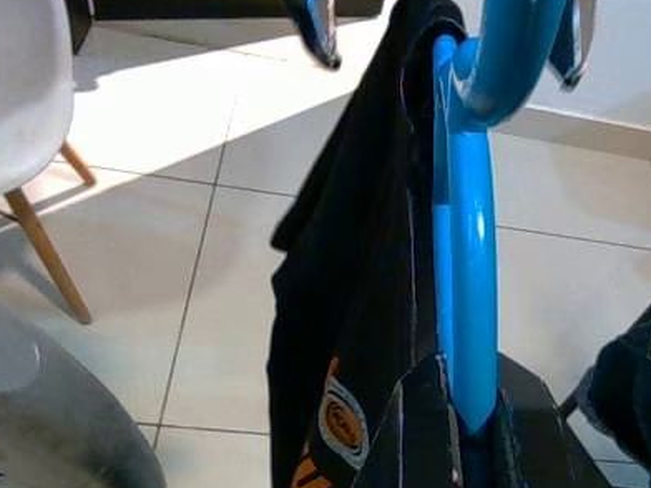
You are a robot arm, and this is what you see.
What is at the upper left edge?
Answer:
It is a white chair with wooden legs.
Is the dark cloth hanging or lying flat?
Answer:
The dark cloth is hanging.
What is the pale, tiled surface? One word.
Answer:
Floor
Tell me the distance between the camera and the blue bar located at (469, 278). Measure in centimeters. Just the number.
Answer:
8.2
